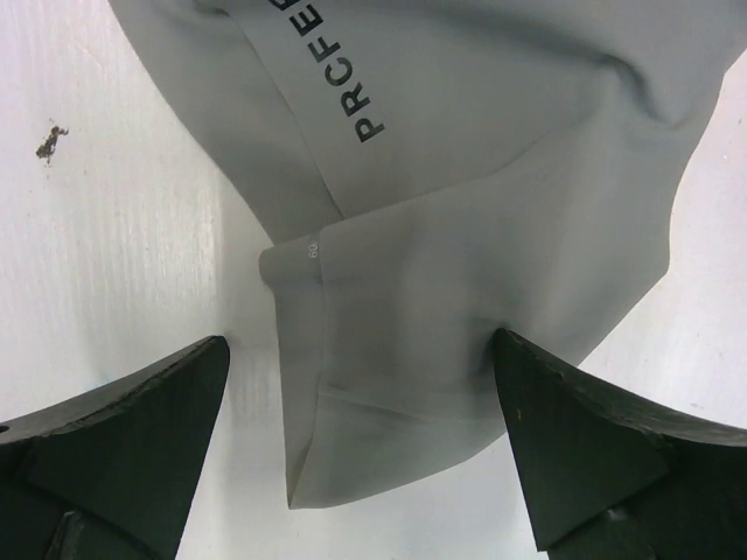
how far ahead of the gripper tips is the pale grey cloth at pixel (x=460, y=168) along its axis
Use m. About 0.029 m, forward only.
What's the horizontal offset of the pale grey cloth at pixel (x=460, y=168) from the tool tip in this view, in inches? Around 1.2 in right.
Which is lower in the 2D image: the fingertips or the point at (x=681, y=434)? In the 2D image, the point at (x=681, y=434) appears lower than the fingertips.
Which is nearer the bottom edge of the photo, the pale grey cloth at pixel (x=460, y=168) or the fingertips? The fingertips are closer to the bottom edge than the pale grey cloth at pixel (x=460, y=168).
